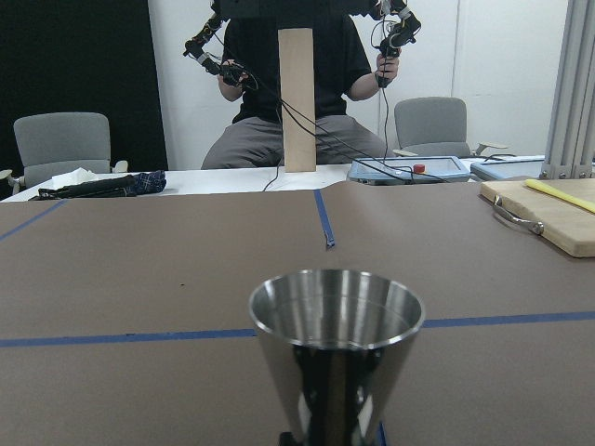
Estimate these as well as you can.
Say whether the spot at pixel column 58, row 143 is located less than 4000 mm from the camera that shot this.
Yes.
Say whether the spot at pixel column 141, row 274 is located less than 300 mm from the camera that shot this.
No.
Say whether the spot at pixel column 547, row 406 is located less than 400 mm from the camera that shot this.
Yes.
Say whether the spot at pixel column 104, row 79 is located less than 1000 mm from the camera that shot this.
No.
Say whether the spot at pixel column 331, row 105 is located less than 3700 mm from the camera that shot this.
Yes.
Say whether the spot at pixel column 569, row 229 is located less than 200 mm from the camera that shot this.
No.
